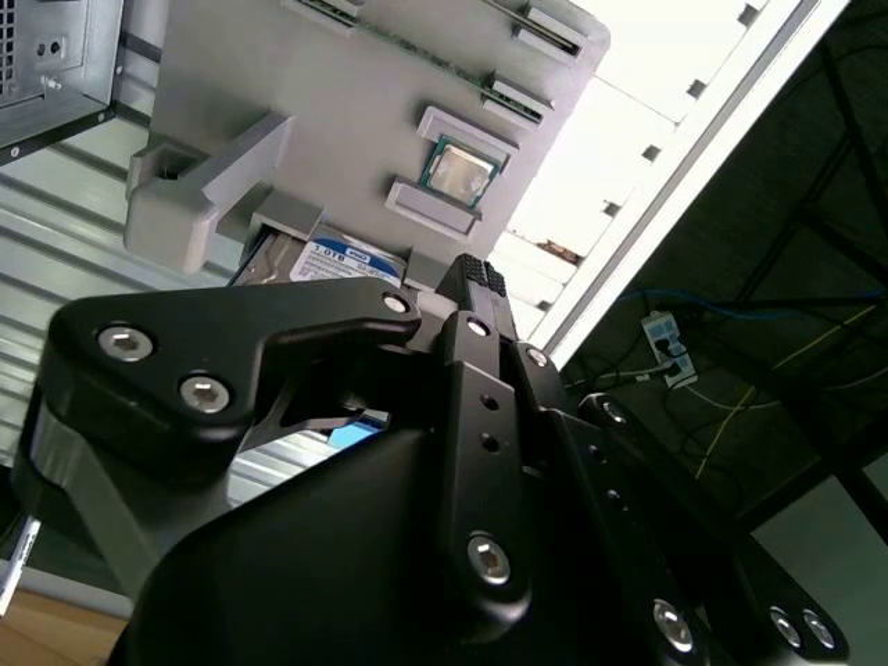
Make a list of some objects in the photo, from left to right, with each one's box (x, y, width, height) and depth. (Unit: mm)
computer processor chip: [422, 139, 78, 69]; 320 mm
white power strip: [641, 311, 56, 76]; 1341 mm

